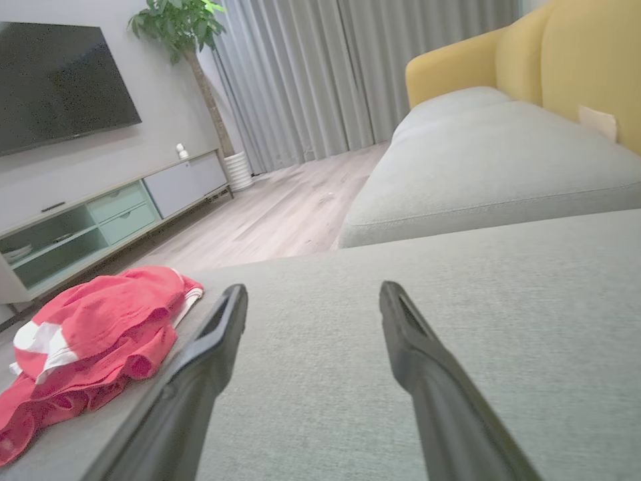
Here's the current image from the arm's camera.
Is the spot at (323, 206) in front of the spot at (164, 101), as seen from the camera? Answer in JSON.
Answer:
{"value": true}
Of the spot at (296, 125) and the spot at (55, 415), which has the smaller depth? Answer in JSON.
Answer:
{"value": "spot at (55, 415)"}
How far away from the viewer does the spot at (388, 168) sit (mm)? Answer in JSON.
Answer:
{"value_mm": 910}
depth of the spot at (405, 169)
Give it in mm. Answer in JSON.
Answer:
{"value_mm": 824}
